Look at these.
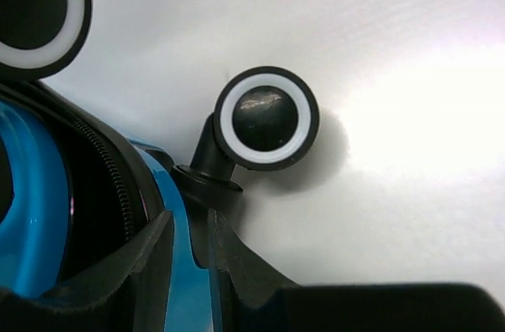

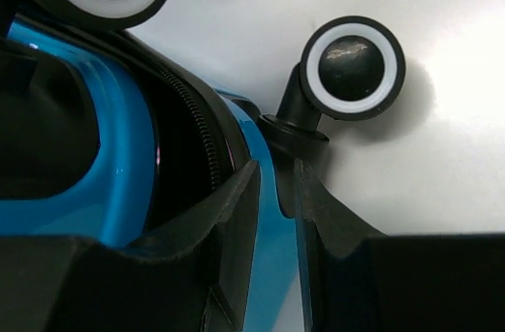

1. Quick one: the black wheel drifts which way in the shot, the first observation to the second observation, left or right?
right
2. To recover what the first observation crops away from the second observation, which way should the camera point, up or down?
down
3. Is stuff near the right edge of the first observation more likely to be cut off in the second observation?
yes
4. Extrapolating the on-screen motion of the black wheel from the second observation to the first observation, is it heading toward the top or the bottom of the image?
the bottom
